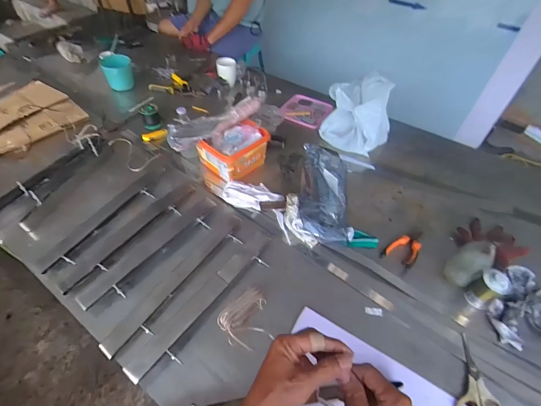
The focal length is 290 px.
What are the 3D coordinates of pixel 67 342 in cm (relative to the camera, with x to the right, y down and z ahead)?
(-91.9, 63.4, 132.0)

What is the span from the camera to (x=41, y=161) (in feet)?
3.29

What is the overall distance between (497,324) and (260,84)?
1200mm

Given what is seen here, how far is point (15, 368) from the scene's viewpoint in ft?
4.10

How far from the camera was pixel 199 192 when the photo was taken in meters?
0.89

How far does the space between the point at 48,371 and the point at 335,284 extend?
1338 millimetres

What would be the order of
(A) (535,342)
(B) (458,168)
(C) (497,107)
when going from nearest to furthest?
(A) (535,342)
(B) (458,168)
(C) (497,107)

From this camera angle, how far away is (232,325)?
63.2cm

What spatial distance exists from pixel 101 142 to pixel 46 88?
459 mm

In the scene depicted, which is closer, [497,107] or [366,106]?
[366,106]

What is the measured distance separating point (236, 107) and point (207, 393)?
0.79m

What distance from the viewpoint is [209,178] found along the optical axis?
3.257ft

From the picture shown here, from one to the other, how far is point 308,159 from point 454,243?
48.6 centimetres

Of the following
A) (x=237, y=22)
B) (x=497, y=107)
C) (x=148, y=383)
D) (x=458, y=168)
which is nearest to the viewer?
(x=148, y=383)

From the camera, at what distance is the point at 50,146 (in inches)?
40.49

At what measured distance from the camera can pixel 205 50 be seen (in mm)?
1675

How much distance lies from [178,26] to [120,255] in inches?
69.18

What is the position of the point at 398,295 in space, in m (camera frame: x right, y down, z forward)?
(0.313, 0.225, 0.712)

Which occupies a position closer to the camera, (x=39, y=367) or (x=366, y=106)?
(x=366, y=106)

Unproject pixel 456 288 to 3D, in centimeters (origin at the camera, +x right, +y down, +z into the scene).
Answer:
(46.2, 21.3, 72.3)

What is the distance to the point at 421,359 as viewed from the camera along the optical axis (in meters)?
0.62

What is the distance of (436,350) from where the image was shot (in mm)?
628

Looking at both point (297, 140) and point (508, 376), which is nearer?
point (508, 376)
